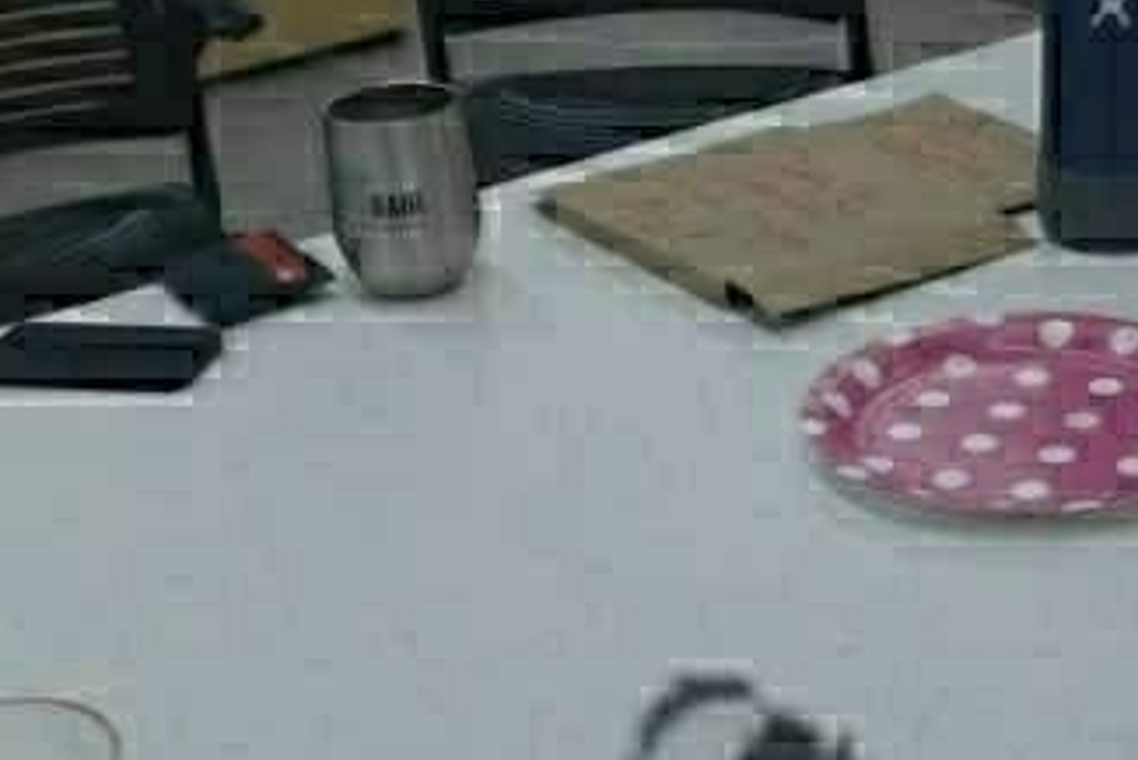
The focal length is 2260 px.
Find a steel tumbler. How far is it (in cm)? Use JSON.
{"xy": [404, 190], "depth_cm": 119.7}
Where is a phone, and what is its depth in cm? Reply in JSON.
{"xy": [92, 358], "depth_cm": 118.9}
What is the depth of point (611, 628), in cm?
93.7
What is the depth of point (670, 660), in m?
0.908
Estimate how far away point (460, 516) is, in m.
1.027
